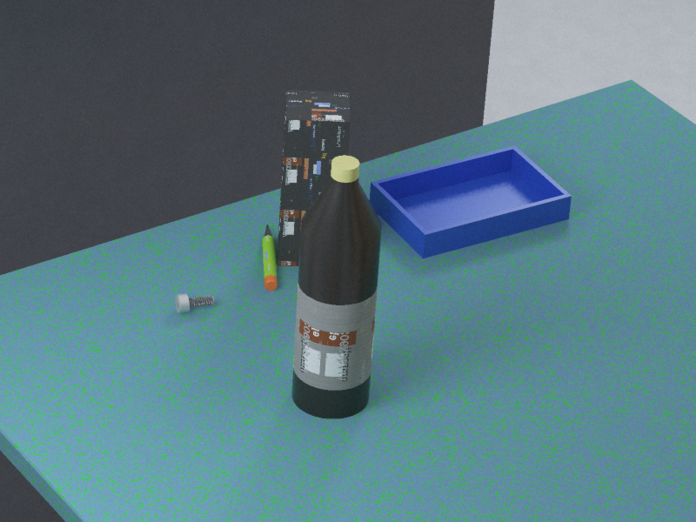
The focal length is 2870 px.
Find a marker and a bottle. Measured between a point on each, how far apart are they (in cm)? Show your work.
Marker: at (269, 260), depth ≈ 346.3 cm
Bottle: at (337, 297), depth ≈ 313.8 cm
Gap across the image ≈ 9.2 cm
Depth gap = 346.3 - 313.8 = 32.5 cm
Straight-line distance = sqrt(gap across the image^2 + depth gap^2) = sqrt(9.2^2 + 32.5^2) = 33.8 cm
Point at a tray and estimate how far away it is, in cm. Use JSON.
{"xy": [469, 201], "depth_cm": 362.3}
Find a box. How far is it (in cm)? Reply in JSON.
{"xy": [308, 158], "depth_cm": 339.8}
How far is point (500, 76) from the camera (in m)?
5.591
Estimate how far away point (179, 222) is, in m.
3.550
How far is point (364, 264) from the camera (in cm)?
312.4
